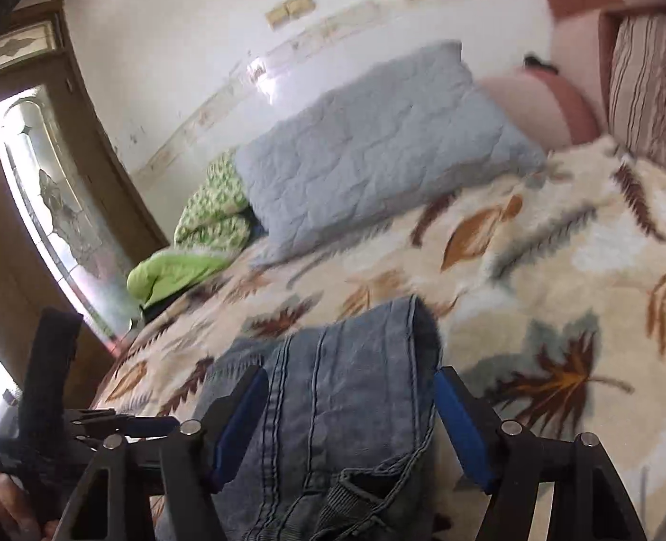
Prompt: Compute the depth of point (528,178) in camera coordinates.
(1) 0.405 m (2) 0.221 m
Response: 1

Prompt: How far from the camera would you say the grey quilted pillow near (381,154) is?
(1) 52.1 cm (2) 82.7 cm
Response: 1

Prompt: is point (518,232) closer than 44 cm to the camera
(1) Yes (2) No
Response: 1

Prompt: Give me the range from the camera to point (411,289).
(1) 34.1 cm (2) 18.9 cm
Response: 1

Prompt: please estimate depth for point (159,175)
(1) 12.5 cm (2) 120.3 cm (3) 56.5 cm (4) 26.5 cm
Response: 2

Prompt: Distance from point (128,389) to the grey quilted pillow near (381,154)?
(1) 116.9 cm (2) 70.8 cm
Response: 2

